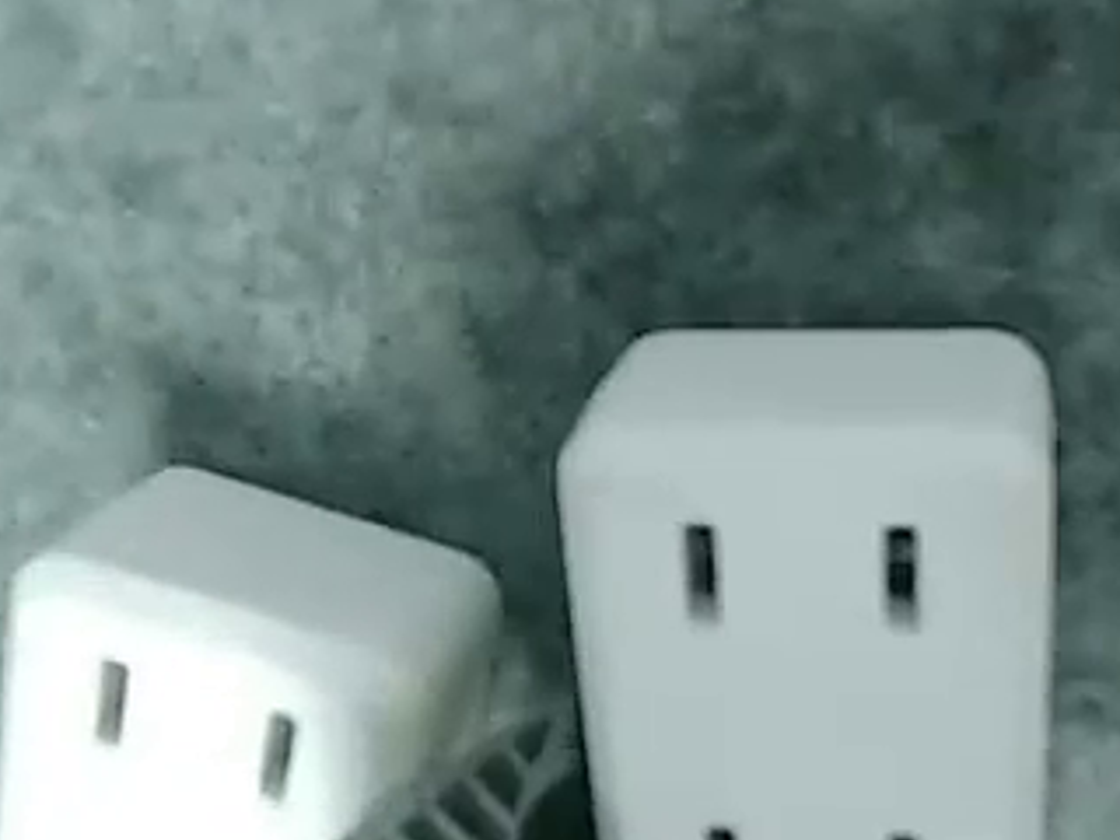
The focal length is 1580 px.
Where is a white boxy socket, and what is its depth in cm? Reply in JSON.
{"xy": [810, 680], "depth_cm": 11.0}
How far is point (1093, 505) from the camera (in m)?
0.122
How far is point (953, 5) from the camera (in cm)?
11.0
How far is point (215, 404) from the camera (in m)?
0.132
